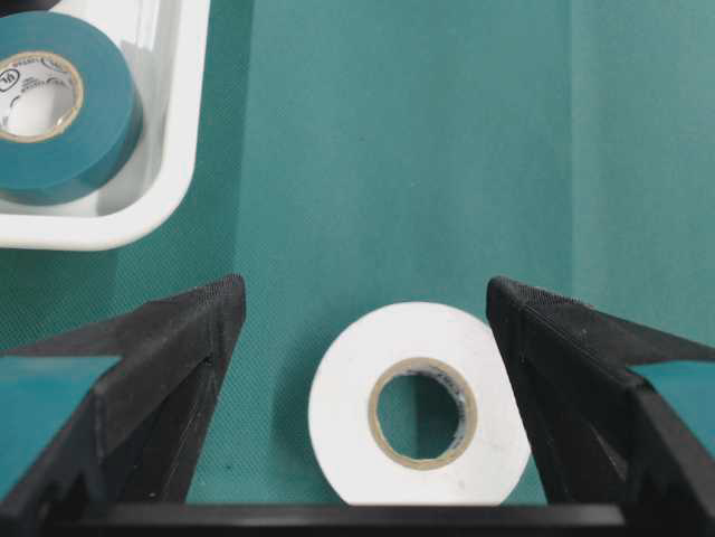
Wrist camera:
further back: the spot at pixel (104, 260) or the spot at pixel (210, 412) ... spot at pixel (104, 260)
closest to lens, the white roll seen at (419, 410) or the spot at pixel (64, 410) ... spot at pixel (64, 410)
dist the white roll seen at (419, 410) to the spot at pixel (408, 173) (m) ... 0.092
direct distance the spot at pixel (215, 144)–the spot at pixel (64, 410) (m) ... 0.200
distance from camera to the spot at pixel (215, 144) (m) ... 0.280
